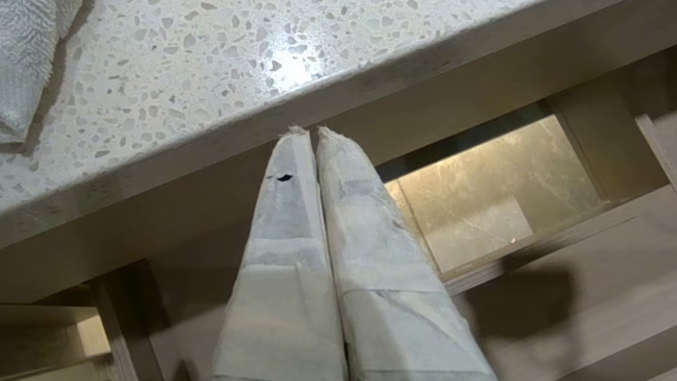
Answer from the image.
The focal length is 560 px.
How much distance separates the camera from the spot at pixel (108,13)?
The camera is 7.3 in from the spot at pixel (108,13).

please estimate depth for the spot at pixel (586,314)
Its depth is about 30.7 in.

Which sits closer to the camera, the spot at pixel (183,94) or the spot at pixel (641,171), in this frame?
Should be the spot at pixel (183,94).

